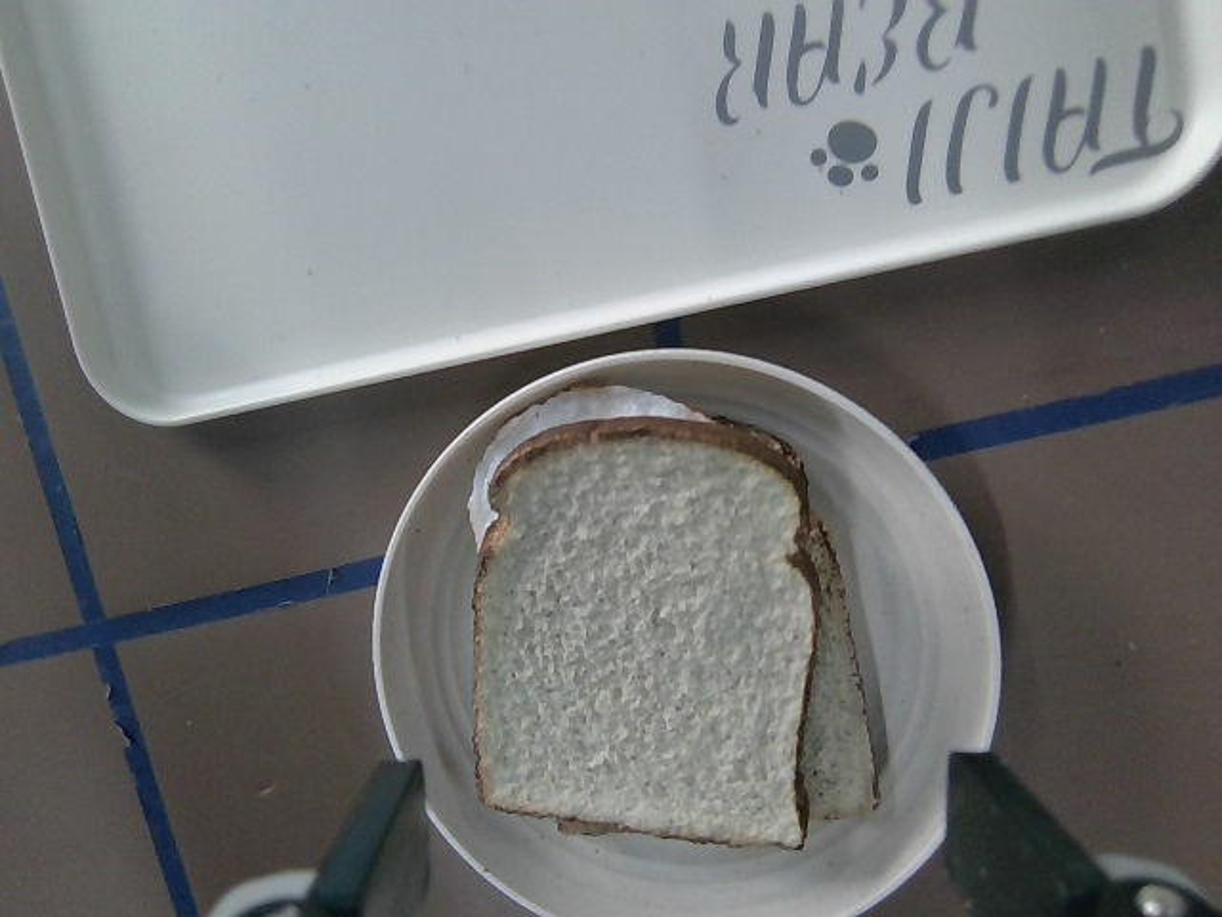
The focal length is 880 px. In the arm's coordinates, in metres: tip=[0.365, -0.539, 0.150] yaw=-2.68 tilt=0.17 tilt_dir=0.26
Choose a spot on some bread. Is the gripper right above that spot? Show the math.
Bread: at (646, 591)
Going straight down, the gripper lands at: (714, 635)
Gap right in the picture ≈ -0.019 m
Gap up in the picture ≈ 0.014 m
Picture right, in the arm's axes = (cos(yaw), sin(yaw)) = (cos(-2.68), sin(-2.68)) = (-0.895, -0.445)
Picture up, in the arm's axes = (-sin(yaw), cos(yaw)) = (0.445, -0.895)
Move = gap right * picture right + gap up * picture up = -0.019 * (-0.895, -0.445) + 0.014 * (0.445, -0.895) = (0.023, -0.004) m
Target = tip + move = (0.365, -0.539) + (0.023, -0.004) = (0.388, -0.543) m
Length of the move = sqrt(0.023^2 + (-0.004)^2) = 0.023 m
Lined up (within 0.02 m)? 0.023 >= 0.02, so no
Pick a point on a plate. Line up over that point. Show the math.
Plate: at (913, 572)
Going straight down, the gripper lands at: (714, 635)
Gap right in the picture ≈ 0.061 m
Gap up in the picture ≈ 0.015 m
Picture right, in the arm's axes = (cos(yaw), sin(yaw)) = (cos(-2.68), sin(-2.68)) = (-0.895, -0.445)
Picture up, in the arm's axes = (-sin(yaw), cos(yaw)) = (0.445, -0.895)
Move = gap right * picture right + gap up * picture up = 0.061 * (-0.895, -0.445) + 0.015 * (0.445, -0.895) = (-0.048, -0.041) m
Target = tip + move = (0.365, -0.539) + (-0.048, -0.041) = (0.317, -0.580) m
Length of the move = sqrt((-0.048)^2 + (-0.041)^2) = 0.063 m
Lined up to begin with (within 0.02 m)? 0.063 >= 0.02, so no
